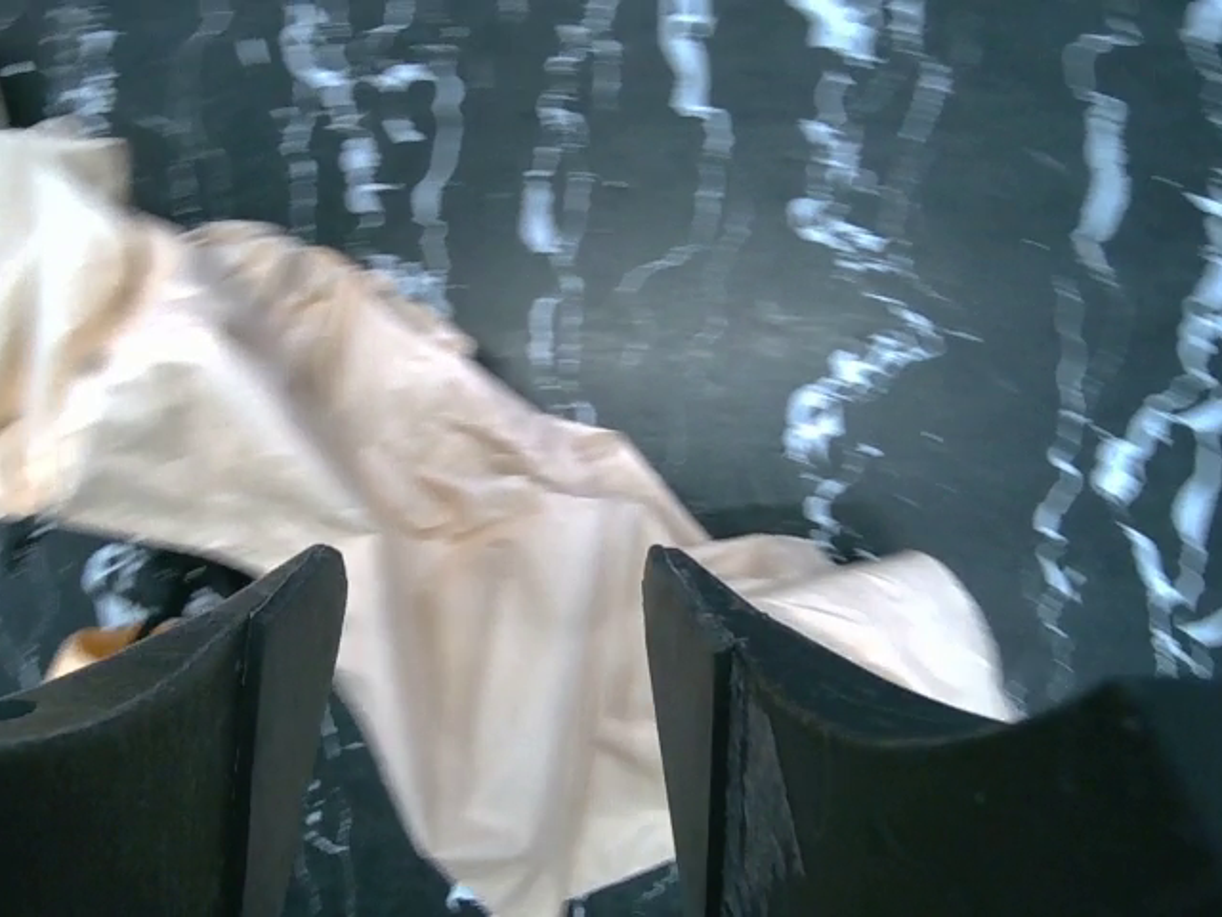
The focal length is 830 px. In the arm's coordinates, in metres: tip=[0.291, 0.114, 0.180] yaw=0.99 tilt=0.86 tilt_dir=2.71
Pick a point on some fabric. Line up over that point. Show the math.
Fabric: pixel (184, 390)
Where the gripper would land: (559, 519)
Offset right in the picture ≈ -0.093 m
Offset up in the picture ≈ 0.037 m
Picture right, in the arm's axes = (cos(yaw), sin(yaw)) = (cos(0.99), sin(0.99)) = (0.549, 0.836)
Picture up, in the arm's axes = (-sin(yaw), cos(yaw)) = (-0.836, 0.549)
Move = offset right · picture right + offset up · picture up = -0.093 · (0.549, 0.836) + 0.037 · (-0.836, 0.549) = (-0.082, -0.057) m
Goal = tip + move = (0.291, 0.114) + (-0.082, -0.057) = (0.209, 0.057) m
Distance to move = √((-0.082)² + (-0.057)²) = 0.100 m
Lined up before moving (within 0.02 m)? 0.100 ≥ 0.02, so no
